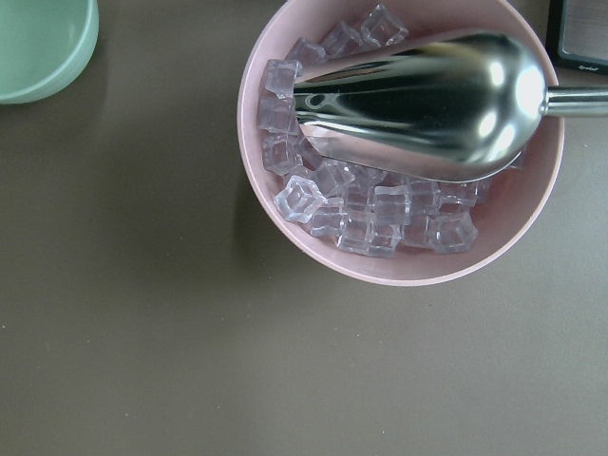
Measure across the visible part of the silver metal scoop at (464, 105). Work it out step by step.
Real size: about 14.7 cm
Opposite edges: (310, 139), (556, 86)
Size in the image = sqrt((556 - 310)^2 + (139 - 86)^2) = 252 px
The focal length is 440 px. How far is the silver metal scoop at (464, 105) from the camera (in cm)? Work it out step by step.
Distance = focal length * real size / size in the image = 440 * 14.7 / 252 = 25.7 cm
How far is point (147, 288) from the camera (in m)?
0.341
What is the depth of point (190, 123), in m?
0.349
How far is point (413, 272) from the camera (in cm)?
27.4
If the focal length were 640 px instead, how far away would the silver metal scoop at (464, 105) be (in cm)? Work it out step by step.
Distance = focal length * real size / size in the image = 640 * 14.7 / 252 = 37.3 cm
